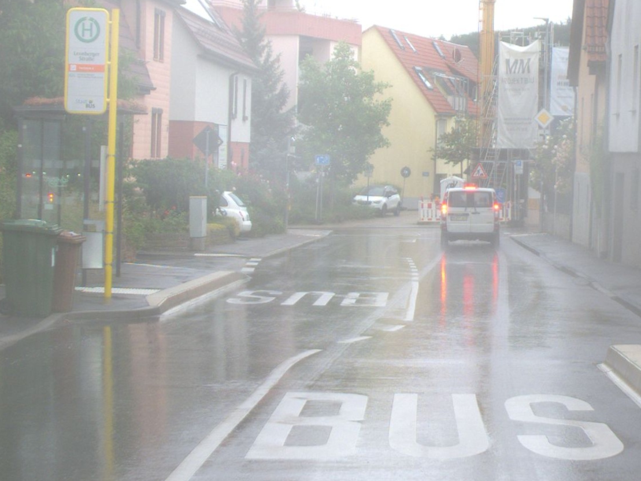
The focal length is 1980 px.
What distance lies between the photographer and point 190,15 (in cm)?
5861

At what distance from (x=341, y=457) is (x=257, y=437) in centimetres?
133

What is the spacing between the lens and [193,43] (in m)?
64.7

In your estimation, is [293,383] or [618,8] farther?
[618,8]

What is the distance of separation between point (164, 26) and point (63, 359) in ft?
107

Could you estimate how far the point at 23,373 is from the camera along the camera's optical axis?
22.6m

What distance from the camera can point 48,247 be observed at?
73.9ft

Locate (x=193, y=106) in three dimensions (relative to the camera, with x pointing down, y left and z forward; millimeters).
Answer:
(-4345, 4119, 64824)

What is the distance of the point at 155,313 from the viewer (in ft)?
79.2

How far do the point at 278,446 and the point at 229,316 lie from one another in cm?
3826

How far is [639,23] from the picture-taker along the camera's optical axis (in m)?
44.2

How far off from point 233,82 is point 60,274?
47.0 m

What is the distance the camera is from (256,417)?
13810mm

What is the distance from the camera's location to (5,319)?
22261 mm

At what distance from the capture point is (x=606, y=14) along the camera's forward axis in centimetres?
5337

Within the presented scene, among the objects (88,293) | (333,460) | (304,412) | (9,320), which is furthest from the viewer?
(88,293)

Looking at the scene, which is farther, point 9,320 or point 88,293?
point 88,293

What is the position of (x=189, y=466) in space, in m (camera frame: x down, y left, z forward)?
(1.24, 0.72, 10.98)

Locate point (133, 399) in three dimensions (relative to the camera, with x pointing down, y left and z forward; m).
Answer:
(2.03, 2.41, 25.63)

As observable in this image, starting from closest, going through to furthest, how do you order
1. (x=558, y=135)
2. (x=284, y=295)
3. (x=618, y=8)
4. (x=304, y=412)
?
(x=304, y=412) < (x=284, y=295) < (x=618, y=8) < (x=558, y=135)

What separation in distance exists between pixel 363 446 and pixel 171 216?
3572cm

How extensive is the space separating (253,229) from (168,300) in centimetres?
3265

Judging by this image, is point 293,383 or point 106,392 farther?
point 106,392
